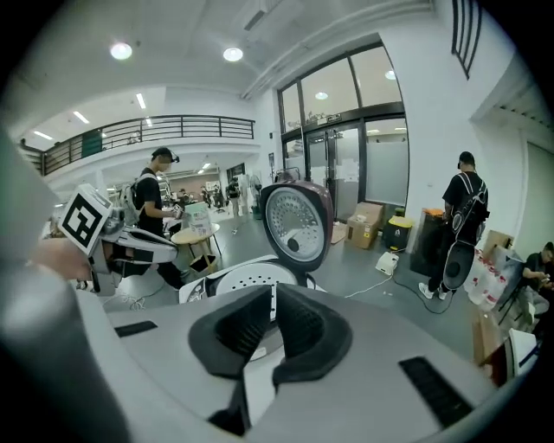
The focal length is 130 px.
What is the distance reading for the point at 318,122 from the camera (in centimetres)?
282.4

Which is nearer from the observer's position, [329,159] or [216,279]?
[216,279]

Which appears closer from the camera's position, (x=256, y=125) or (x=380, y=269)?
(x=380, y=269)

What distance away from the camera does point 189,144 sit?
3.12 metres

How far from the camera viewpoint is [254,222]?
12.819 ft

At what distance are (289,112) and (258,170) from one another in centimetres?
232.9

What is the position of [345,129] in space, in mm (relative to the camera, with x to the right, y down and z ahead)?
(1611, -2034, 2440)

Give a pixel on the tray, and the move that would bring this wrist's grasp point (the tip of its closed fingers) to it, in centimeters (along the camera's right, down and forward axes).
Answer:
[252, 279], offset (-7.5, 16.7, 33.1)

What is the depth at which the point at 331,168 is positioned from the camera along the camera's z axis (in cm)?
301.3

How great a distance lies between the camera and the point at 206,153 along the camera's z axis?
368.8 centimetres

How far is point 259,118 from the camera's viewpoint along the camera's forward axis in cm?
411.4

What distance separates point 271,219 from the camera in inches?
18.08

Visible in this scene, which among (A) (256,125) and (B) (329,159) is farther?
(A) (256,125)

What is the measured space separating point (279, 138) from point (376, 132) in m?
2.86

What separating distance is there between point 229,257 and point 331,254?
1.75 metres

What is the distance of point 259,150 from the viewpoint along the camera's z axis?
15.029 ft

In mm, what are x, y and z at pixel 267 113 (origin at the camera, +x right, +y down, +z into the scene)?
(-281, -3573, 3773)

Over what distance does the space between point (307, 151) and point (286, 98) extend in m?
2.18
